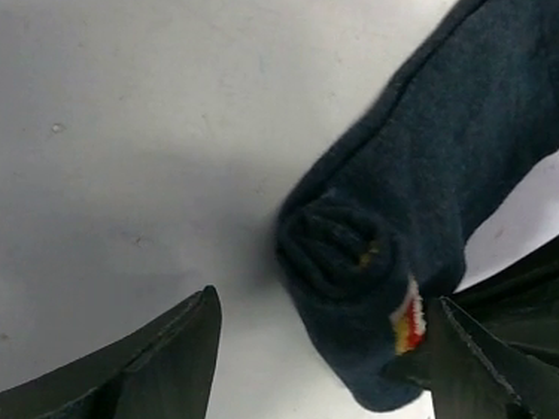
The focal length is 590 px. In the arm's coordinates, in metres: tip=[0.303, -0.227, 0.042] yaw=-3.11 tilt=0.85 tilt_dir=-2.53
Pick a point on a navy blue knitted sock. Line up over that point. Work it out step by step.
Navy blue knitted sock: pixel (374, 225)
Spot straight below the gripper: (252, 264)
Error right in the image ≈ 0.026 m
Error up in the image ≈ 0.012 m
Image right, in the arm's axes = (cos(yaw), sin(yaw)) = (cos(-3.11), sin(-3.11)) = (-1.000, -0.032)
Image up, in the arm's axes = (-sin(yaw), cos(yaw)) = (0.032, -1.000)
Move = error right × image right + error up × image up = 0.026 × (-1.000, -0.032) + 0.012 × (0.032, -1.000) = (-0.026, -0.013) m
Goal = tip + move = (0.303, -0.227) + (-0.026, -0.013) = (0.277, -0.240) m
Length of the move = √((-0.026)² + (-0.013)²) = 0.029 m
Lined up already (within 0.02 m)? 0.029 ≥ 0.02, so no
